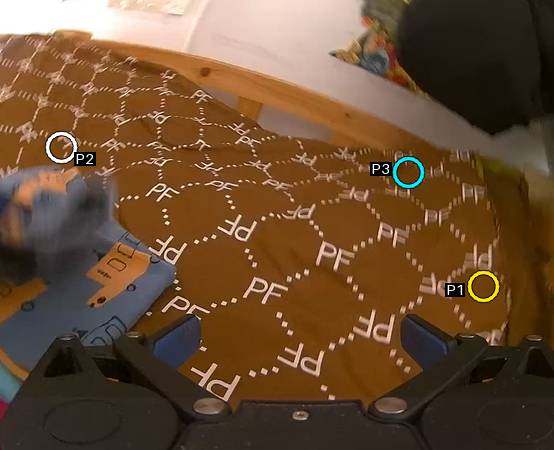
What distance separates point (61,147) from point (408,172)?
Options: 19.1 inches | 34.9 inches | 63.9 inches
19.1 inches
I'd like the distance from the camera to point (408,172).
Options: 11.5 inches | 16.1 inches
16.1 inches
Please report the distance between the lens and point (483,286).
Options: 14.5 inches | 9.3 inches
9.3 inches
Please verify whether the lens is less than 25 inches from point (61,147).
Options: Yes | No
Yes
